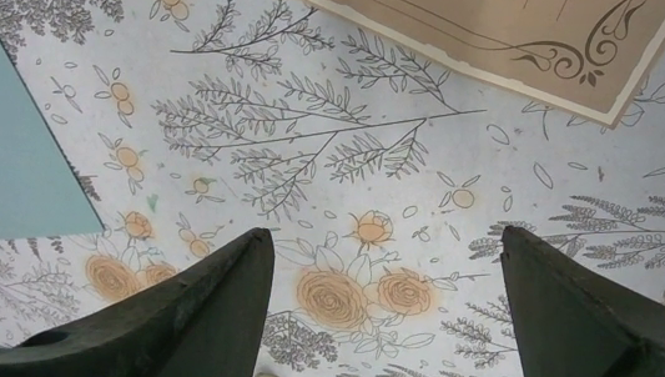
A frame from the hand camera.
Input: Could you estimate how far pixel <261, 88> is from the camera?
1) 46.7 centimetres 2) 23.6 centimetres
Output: 2) 23.6 centimetres
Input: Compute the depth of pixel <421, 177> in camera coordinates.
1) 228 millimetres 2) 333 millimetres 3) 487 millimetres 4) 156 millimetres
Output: 1) 228 millimetres
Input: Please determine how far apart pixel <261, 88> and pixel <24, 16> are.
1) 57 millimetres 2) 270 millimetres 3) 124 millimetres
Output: 3) 124 millimetres
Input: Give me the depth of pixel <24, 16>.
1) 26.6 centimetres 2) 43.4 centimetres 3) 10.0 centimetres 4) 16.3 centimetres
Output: 1) 26.6 centimetres
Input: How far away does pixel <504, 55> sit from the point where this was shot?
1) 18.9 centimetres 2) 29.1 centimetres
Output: 1) 18.9 centimetres
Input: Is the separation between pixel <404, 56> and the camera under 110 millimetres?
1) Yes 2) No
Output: 2) No
